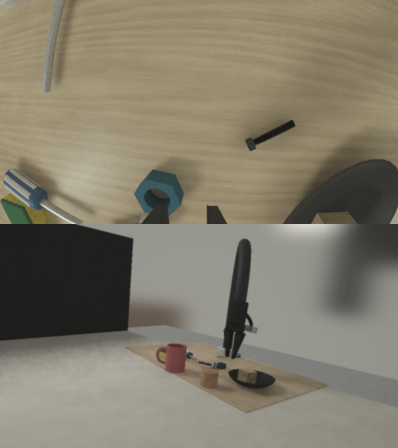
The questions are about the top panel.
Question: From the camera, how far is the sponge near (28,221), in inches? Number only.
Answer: 5.8

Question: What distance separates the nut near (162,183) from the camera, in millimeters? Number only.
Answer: 135

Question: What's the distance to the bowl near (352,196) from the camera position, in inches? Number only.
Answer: 5.6

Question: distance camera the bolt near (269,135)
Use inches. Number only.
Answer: 5.3

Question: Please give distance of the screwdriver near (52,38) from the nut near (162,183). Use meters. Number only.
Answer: 0.143

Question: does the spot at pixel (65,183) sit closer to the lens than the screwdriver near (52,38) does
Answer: no

